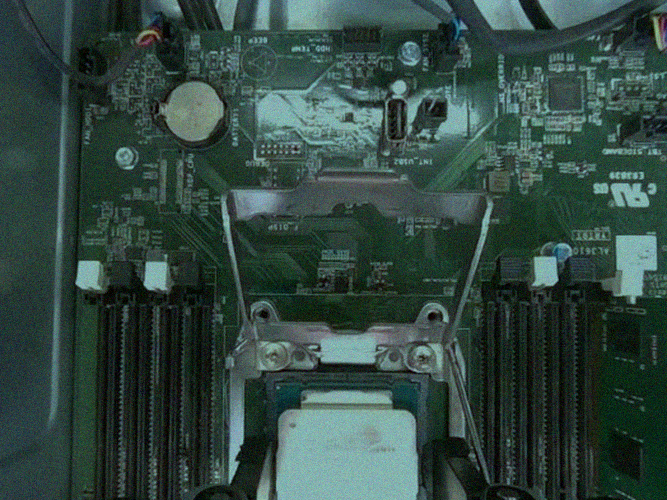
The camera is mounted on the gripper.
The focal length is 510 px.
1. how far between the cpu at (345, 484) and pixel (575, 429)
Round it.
7 cm
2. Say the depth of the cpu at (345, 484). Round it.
15 cm
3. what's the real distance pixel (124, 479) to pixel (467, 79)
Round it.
17 cm
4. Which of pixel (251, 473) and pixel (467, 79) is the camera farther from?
Pixel (467, 79)
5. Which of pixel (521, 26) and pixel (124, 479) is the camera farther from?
Pixel (521, 26)
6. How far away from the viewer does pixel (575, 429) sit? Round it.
16 cm
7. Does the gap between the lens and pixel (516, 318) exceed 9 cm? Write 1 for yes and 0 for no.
1
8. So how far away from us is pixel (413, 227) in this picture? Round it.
17 cm
